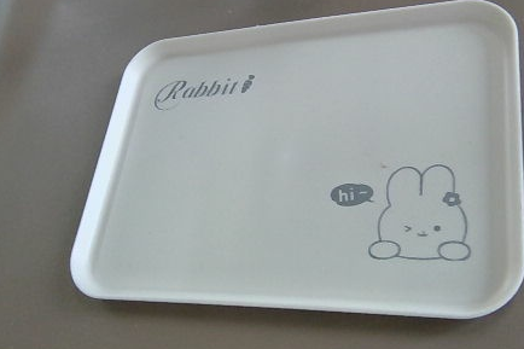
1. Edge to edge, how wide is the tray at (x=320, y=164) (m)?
0.308 m wide.
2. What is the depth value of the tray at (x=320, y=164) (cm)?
The camera is 38.6 cm from the tray at (x=320, y=164).
